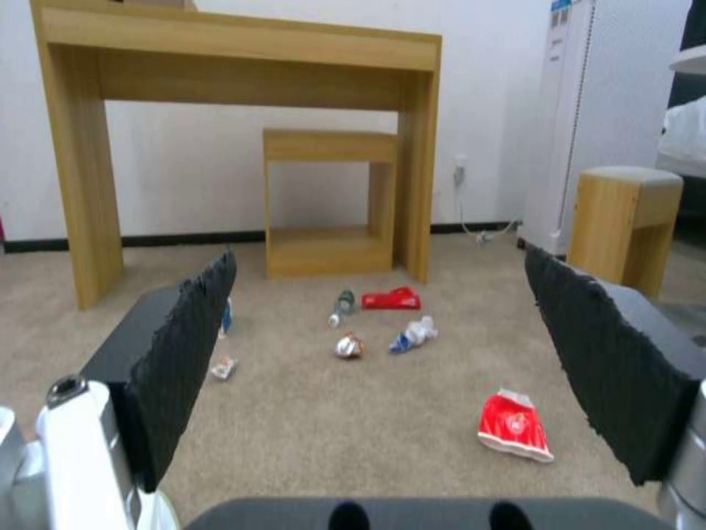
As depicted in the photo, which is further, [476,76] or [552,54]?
[476,76]

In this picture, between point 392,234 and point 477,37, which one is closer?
point 392,234

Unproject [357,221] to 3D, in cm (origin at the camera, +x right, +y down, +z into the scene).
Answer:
(1.5, -19.5, 209.1)

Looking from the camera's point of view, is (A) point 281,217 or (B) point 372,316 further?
(A) point 281,217

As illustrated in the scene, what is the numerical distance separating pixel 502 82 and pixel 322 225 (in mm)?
1279

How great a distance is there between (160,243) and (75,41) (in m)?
0.891

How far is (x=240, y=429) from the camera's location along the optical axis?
83.0cm

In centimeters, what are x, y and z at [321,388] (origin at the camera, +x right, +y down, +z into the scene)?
(-9.0, 25.4, 96.5)

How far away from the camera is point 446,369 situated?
1059 millimetres

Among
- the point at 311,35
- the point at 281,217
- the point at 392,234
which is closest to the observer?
the point at 311,35

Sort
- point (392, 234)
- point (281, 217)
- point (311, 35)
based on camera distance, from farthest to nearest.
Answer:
point (281, 217)
point (392, 234)
point (311, 35)

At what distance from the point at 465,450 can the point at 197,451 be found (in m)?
0.604

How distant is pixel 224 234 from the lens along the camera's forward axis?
1.938 metres

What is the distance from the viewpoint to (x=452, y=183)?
2.212 meters

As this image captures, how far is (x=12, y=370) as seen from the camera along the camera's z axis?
3.190ft

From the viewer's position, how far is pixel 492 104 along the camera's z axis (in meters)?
2.156

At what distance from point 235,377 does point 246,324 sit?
0.853 feet

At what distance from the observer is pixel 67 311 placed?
125.7cm

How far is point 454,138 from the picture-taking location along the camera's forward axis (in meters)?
2.150

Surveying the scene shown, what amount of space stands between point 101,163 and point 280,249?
0.761 metres

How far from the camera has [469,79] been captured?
2088mm

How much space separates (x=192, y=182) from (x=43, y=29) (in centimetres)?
82.3

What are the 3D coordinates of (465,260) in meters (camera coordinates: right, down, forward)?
(0.585, -0.016, 1.863)
